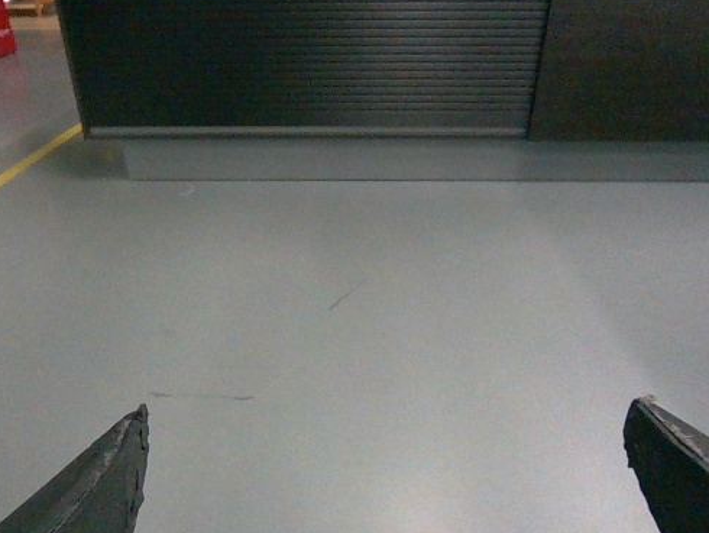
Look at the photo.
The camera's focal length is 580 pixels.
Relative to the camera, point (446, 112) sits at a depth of 1.69 metres.
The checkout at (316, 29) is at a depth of 1.58 metres.
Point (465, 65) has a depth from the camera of 1.63 metres.
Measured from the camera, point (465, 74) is 1.64 metres away.
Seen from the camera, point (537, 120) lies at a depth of 1.69 metres.
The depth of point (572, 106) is 1.67 metres.
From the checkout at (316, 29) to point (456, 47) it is 0.38 metres.
